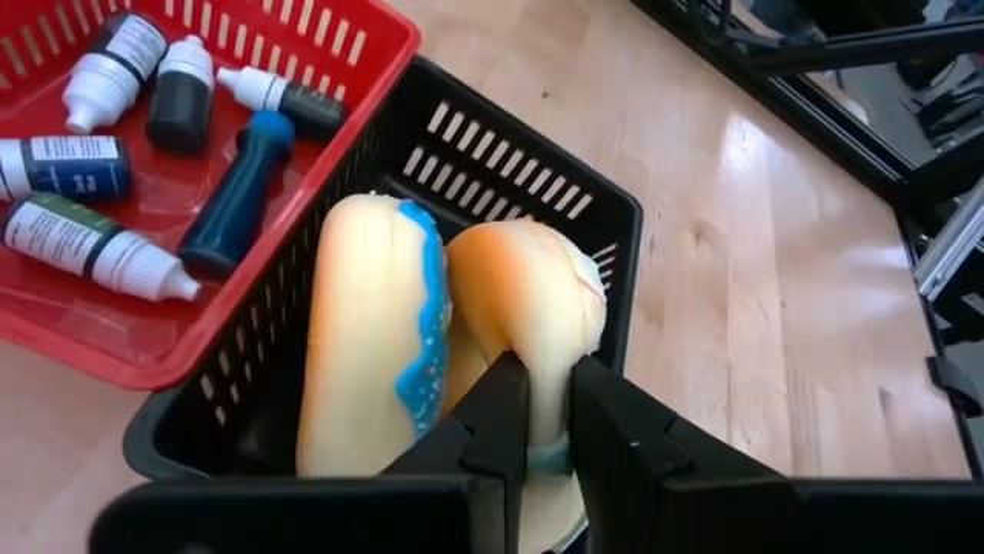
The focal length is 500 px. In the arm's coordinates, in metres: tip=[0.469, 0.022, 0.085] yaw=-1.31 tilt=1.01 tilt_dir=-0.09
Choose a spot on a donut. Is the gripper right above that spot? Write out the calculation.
Donut: pixel (515, 333)
Spot straight below the gripper: (542, 368)
Error right in the image ≈ -0.012 m
Error up in the image ≈ 0.002 m
Image right, in the arm's axes = (cos(yaw), sin(yaw)) = (cos(-1.31), sin(-1.31)) = (0.258, -0.966)
Image up, in the arm's axes = (-sin(yaw), cos(yaw)) = (0.966, 0.258)
Move = error right × image right + error up × image up = -0.012 × (0.258, -0.966) + 0.002 × (0.966, 0.258) = (-0.001, 0.012) m
Goal = tip + move = (0.469, 0.022) + (-0.001, 0.012) = (0.468, 0.034) m
Length of the move = √((-0.001)² + 0.012²) = 0.012 m
Lined up (within 0.02 m)? 0.012 < 0.02, so yes
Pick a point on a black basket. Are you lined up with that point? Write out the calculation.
Black basket: pixel (508, 170)
Spot straight below the gripper: (542, 368)
Error right in the image ≈ 0.016 m, after correcting for the viewing angle (in raw pixels, the point is left of the landing spot)
Error up in the image ≈ 0.103 m
Image right, in the arm's axes = (cos(yaw), sin(yaw)) = (cos(-1.31), sin(-1.31)) = (0.258, -0.966)
Image up, in the arm's axes = (-sin(yaw), cos(yaw)) = (0.966, 0.258)
Move = error right × image right + error up × image up = 0.016 × (0.258, -0.966) + 0.103 × (0.966, 0.258) = (0.104, 0.011) m
Goal = tip + move = (0.469, 0.022) + (0.104, 0.011) = (0.573, 0.033) m
Length of the move = √(0.104² + 0.011²) = 0.105 m
Lined up (within 0.02 m)? 0.105 ≥ 0.02, so no
